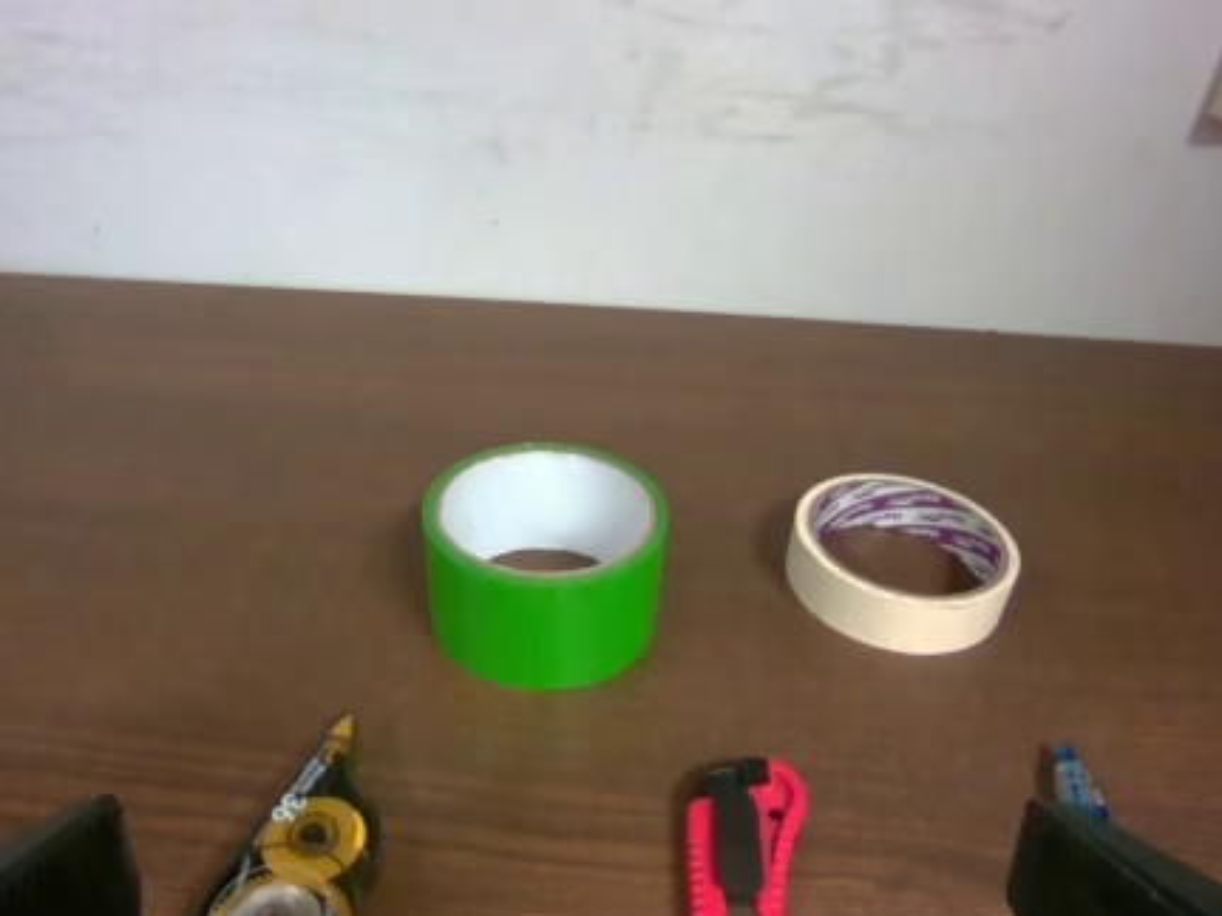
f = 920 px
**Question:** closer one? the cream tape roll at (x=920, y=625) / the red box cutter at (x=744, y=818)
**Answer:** red box cutter

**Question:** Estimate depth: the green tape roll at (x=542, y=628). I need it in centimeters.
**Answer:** 31.4

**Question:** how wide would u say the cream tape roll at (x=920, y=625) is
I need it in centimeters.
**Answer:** 8.5

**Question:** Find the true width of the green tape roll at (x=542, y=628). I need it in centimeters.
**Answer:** 8.2

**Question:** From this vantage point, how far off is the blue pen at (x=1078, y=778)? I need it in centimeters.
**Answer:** 30.0

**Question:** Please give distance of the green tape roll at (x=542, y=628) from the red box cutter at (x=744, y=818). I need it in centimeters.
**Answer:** 8.9

